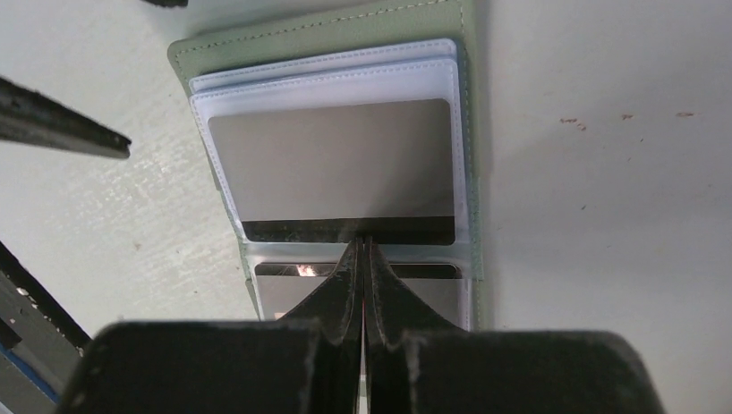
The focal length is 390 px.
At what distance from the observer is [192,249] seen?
0.603 feet

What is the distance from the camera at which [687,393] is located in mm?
156

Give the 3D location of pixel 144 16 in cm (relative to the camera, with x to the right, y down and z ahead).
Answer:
(-8.0, -6.9, 13.8)

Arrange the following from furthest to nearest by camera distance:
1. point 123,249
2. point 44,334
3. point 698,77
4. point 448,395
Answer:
1. point 44,334
2. point 123,249
3. point 698,77
4. point 448,395

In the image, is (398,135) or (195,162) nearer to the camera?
(398,135)

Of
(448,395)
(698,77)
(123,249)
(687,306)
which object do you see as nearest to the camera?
(448,395)

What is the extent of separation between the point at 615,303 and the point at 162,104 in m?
0.192

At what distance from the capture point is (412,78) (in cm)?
11.5

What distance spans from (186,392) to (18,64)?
19.9 centimetres

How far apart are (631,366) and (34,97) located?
0.371 feet

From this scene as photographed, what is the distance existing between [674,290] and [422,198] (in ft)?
0.320

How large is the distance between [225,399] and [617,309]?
16.1 cm

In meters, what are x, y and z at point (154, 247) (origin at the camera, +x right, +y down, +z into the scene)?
(-0.104, 0.020, 0.189)

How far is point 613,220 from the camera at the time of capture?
13.2cm

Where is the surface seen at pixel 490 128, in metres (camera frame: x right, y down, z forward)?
(0.041, -0.026, 0.128)

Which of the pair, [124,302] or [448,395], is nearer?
[448,395]

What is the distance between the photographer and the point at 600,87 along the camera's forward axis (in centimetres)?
11.5

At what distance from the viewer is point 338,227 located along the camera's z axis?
14.8 centimetres

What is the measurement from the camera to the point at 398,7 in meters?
0.116

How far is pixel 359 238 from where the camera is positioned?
0.474ft

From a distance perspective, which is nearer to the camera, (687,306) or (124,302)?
(687,306)

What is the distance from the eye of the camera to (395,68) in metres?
0.115

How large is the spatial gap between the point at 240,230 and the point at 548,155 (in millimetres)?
121
